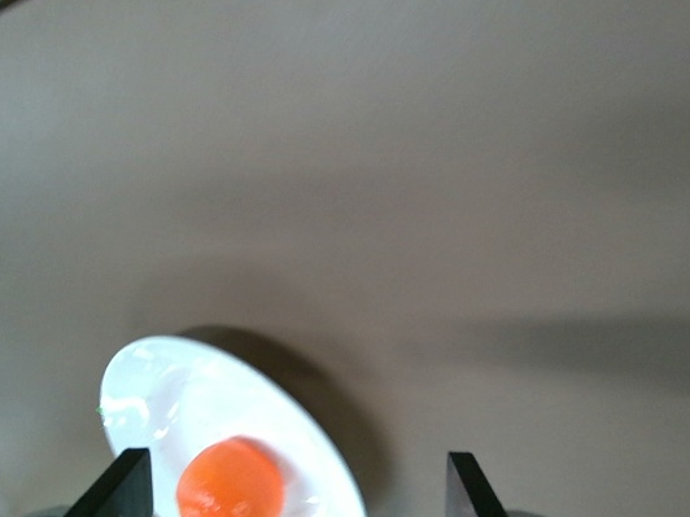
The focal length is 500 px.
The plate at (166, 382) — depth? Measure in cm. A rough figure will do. 35 centimetres.
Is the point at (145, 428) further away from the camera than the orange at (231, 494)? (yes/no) Yes.
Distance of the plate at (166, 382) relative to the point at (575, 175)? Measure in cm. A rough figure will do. 29 centimetres.
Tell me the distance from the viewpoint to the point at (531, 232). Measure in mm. 220 millimetres.
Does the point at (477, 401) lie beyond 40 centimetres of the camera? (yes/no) No.
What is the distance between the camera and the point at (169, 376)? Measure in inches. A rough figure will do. 14 inches.
